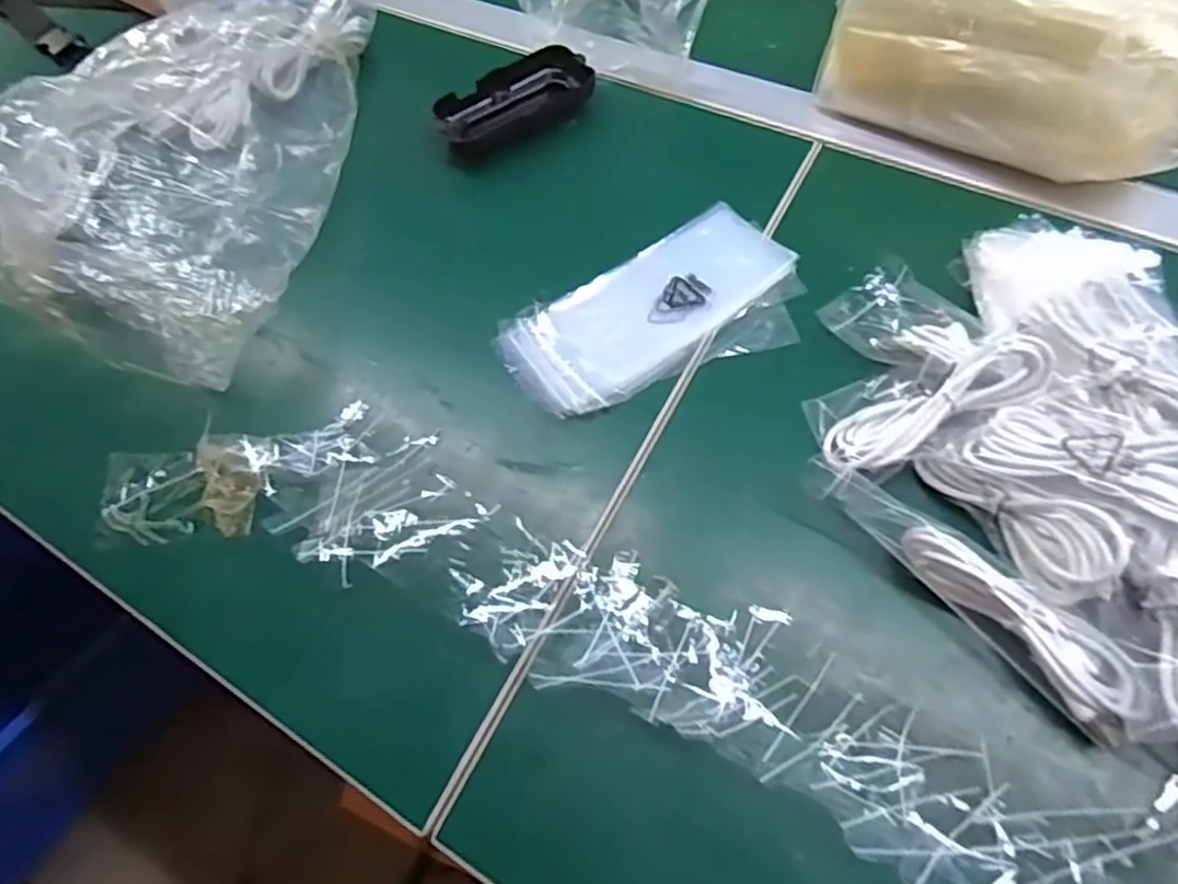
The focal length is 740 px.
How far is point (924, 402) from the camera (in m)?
0.342
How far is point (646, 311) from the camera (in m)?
0.418
